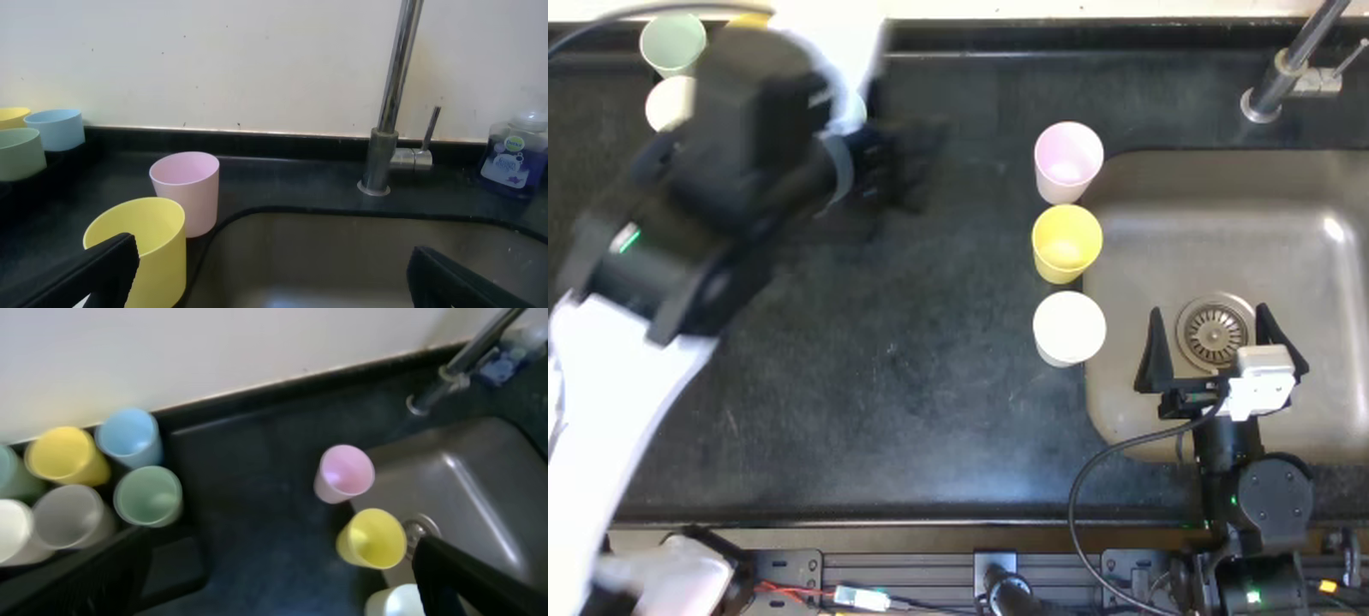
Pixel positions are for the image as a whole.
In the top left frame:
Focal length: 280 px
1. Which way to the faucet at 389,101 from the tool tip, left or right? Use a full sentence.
With respect to the fingers, the faucet at 389,101 is located on the right.
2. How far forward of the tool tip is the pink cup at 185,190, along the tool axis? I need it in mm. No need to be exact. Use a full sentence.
The remaining forward travel before the fingers are even with the pink cup at 185,190 is 170 mm.
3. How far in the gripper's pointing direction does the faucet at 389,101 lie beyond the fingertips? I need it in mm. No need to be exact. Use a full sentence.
The faucet at 389,101 lies ahead of the gripper tips, along the gripper axis, by 297 mm.
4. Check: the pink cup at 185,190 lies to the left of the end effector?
yes
